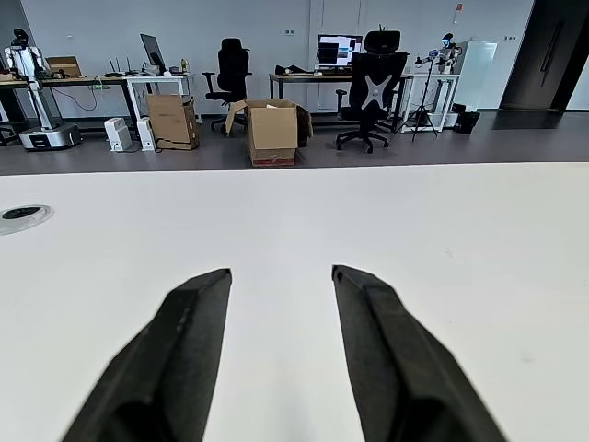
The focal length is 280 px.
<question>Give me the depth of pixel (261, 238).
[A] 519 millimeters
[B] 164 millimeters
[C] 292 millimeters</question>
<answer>[C]</answer>
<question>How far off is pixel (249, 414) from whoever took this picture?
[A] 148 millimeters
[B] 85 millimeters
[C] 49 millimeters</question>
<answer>[A]</answer>
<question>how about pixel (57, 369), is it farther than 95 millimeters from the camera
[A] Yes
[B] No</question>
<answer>[A]</answer>
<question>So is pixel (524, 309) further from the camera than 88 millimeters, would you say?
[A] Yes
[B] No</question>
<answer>[A]</answer>
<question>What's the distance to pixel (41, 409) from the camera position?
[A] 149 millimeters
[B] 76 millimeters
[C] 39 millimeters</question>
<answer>[A]</answer>
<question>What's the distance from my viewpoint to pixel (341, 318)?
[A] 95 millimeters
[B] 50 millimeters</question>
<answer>[A]</answer>
